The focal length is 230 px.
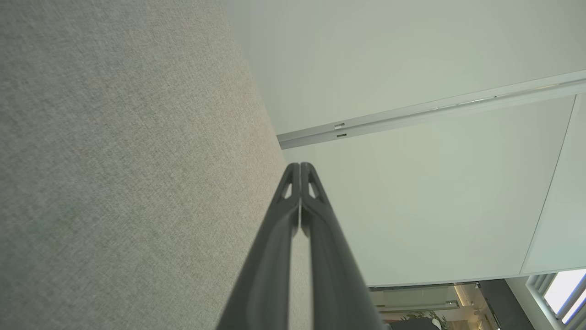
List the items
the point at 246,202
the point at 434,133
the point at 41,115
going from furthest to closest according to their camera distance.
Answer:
the point at 434,133
the point at 246,202
the point at 41,115

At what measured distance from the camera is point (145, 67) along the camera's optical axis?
0.573 feet

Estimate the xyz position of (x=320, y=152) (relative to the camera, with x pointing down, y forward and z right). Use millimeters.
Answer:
(-18, 852, 108)

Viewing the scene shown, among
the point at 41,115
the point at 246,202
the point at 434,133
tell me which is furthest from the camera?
the point at 434,133

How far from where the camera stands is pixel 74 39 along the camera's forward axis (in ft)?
0.42

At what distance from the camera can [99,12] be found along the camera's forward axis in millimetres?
145

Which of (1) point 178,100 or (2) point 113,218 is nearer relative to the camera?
(2) point 113,218

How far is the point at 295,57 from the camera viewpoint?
679 mm

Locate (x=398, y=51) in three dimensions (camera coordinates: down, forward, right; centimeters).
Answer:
(-30.5, 63.3, 30.4)

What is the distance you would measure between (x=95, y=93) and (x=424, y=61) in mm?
752

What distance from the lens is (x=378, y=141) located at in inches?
31.34

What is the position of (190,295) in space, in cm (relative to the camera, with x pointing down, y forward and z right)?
(11.3, 18.0, -8.4)

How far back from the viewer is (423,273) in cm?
114.9

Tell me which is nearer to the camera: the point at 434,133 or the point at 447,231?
the point at 434,133

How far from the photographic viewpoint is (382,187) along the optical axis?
2.957 ft

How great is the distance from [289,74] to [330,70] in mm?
127

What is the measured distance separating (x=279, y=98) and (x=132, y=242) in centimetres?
66.6

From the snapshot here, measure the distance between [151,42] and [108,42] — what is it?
0.04 metres

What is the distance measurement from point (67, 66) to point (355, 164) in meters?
0.83

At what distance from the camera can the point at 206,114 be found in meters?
0.24

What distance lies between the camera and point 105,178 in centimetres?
13.5

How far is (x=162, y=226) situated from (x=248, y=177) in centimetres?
13.9

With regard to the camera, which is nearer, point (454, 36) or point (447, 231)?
point (454, 36)
